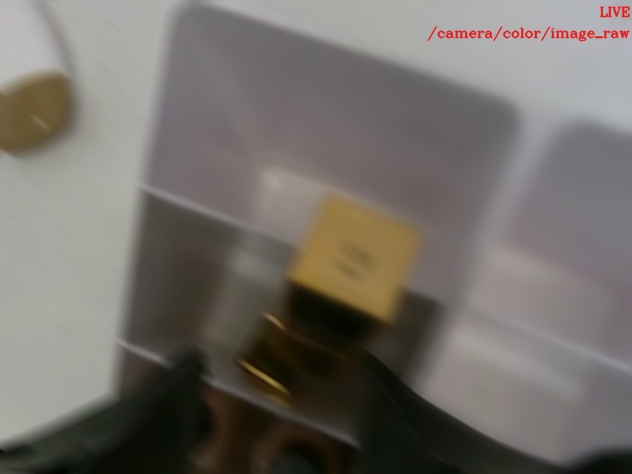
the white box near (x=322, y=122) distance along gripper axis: 6.8 centimeters
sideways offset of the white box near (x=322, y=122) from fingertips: right 1.4 centimeters
